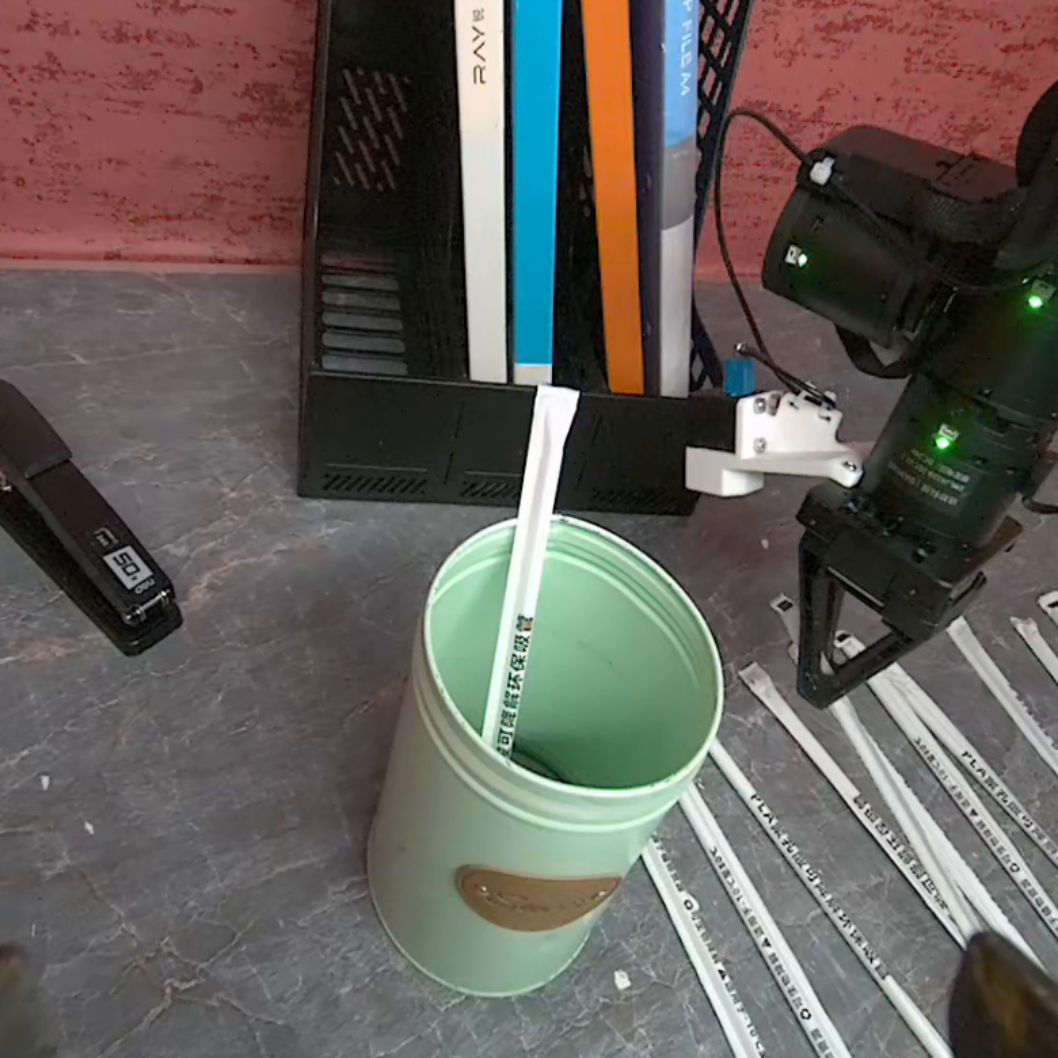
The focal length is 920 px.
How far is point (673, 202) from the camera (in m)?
0.45
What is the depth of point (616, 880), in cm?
31.4
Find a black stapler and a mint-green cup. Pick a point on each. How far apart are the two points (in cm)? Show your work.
Black stapler: at (19, 476), depth ≈ 44.1 cm
Mint-green cup: at (507, 849), depth ≈ 29.2 cm
Offset in the image plane ≈ 25.7 cm
Depth offset = 44.1 - 29.2 = 14.9 cm
Distance = √(offset in the image plane² + depth offset²) = √(25.7² + 14.9²) = 29.7 cm
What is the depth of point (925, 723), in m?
0.52
